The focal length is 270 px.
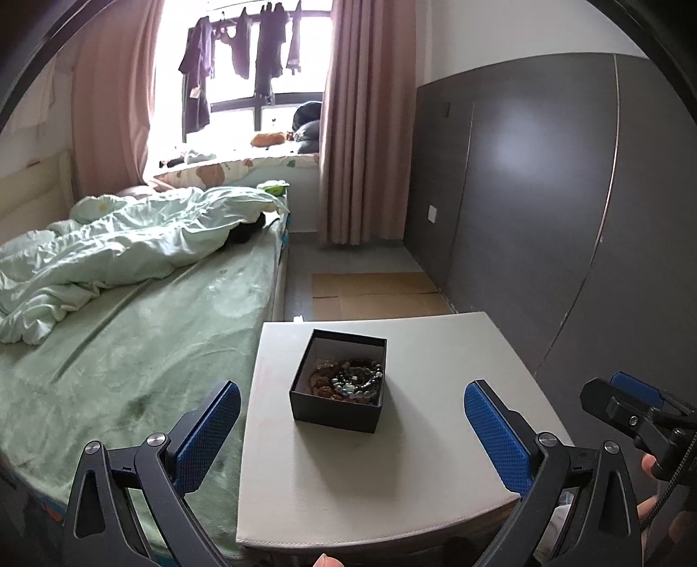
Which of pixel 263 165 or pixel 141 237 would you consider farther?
pixel 263 165

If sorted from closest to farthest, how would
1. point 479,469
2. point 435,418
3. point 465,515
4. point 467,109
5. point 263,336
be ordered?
point 465,515
point 479,469
point 435,418
point 263,336
point 467,109

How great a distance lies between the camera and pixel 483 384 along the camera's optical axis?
9.7 centimetres

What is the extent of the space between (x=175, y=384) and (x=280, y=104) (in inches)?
101.25

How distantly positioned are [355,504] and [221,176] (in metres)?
1.813

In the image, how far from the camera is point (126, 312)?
442 millimetres

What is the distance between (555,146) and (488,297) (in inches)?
24.82

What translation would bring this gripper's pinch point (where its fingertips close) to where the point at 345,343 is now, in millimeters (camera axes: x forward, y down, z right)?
(236, 21, -7)

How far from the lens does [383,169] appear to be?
152.3 cm

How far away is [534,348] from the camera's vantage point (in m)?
0.708

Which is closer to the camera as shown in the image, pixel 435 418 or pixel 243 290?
pixel 435 418

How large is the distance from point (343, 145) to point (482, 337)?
1381mm

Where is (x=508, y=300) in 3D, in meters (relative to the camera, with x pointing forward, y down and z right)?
(0.843, -0.010, 0.566)

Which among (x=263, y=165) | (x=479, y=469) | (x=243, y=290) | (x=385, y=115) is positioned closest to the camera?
(x=479, y=469)

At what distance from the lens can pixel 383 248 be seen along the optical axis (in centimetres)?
183.8

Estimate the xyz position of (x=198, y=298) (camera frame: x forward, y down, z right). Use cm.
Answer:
(50.6, -0.9, -32.3)

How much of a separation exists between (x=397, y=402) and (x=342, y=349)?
10.6 cm

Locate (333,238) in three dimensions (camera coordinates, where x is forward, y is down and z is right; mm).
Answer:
(1715, -422, -113)

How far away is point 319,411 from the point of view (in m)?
0.283

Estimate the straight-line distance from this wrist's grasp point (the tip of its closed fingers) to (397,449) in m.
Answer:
0.204

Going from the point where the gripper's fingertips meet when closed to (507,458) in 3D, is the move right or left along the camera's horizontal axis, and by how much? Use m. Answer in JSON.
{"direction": "right", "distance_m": 0.051}

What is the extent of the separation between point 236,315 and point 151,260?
33.6cm

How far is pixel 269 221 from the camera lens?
0.925 metres

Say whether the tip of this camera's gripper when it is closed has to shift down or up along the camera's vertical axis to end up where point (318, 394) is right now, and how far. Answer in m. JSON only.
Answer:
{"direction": "down", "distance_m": 0.075}

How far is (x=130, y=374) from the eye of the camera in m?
0.313

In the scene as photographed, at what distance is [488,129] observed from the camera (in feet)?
2.588

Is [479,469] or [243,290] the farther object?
[243,290]
